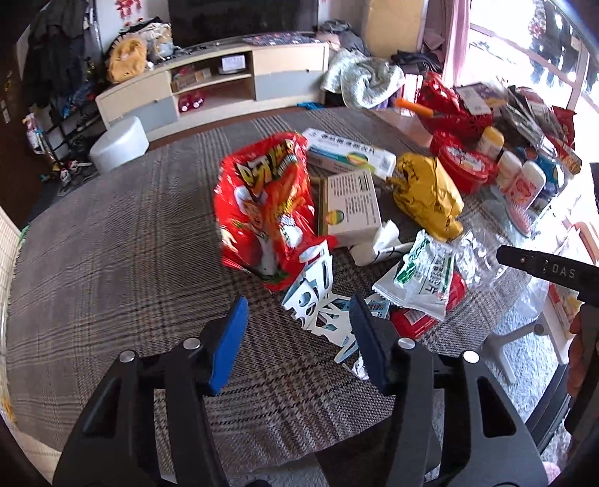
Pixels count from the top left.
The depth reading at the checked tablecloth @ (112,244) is 25 cm.
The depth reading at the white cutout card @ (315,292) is 19 cm.
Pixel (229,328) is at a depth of 9 cm.
